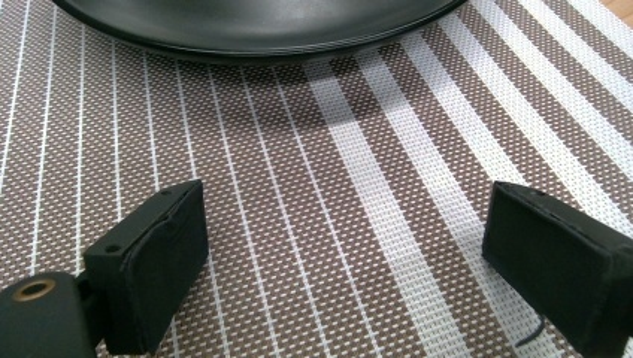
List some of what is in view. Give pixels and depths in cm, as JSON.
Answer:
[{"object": "black plate", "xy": [262, 23], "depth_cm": 14.3}]

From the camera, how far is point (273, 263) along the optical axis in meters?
0.10

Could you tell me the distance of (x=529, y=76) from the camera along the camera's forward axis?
0.13 m

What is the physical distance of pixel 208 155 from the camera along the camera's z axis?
0.12 metres

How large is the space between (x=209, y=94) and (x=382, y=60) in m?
0.07

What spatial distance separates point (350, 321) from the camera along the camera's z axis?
0.09m

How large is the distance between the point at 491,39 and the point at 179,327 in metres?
0.17

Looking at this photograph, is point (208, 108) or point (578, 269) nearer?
point (578, 269)

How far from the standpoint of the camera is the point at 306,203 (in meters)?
0.11

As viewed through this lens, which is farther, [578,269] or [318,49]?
[318,49]

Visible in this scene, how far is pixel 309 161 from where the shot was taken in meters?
0.11

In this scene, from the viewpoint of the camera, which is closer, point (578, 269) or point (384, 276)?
point (578, 269)

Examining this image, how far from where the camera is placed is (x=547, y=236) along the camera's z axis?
0.07 metres

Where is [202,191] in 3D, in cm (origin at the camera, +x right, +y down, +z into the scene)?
(-3.0, 0.3, 8.6)

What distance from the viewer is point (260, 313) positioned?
91mm

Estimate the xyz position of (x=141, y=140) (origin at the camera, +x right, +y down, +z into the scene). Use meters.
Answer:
(-0.064, -0.014, 0.119)

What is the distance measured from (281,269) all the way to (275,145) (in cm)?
4.5

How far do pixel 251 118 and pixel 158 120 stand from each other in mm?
35
